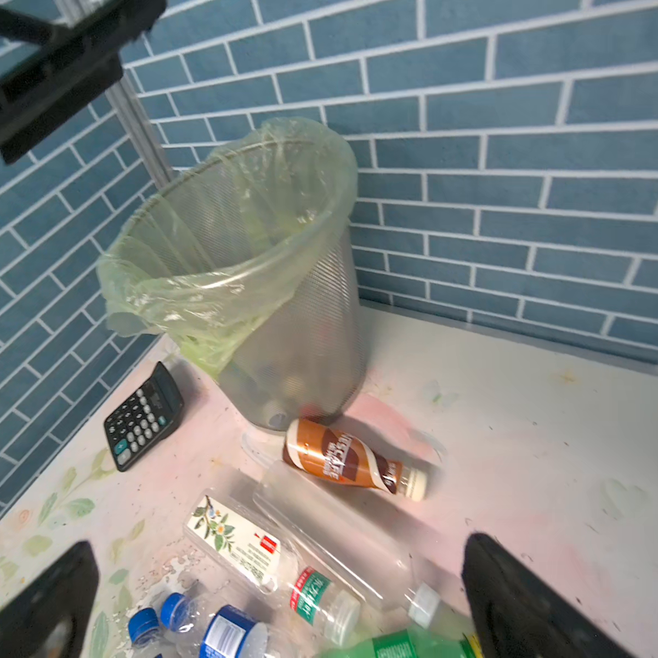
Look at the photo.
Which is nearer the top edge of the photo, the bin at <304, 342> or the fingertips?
The bin at <304, 342>
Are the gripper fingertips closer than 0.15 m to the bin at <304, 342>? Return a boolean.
False
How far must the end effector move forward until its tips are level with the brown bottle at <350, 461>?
0.259 m
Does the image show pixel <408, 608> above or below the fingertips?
Below
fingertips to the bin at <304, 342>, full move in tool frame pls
0.035 m right, 0.090 m down, 0.292 m forward
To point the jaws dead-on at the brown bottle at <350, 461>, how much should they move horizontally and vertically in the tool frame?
0.089 m right, 0.214 m down
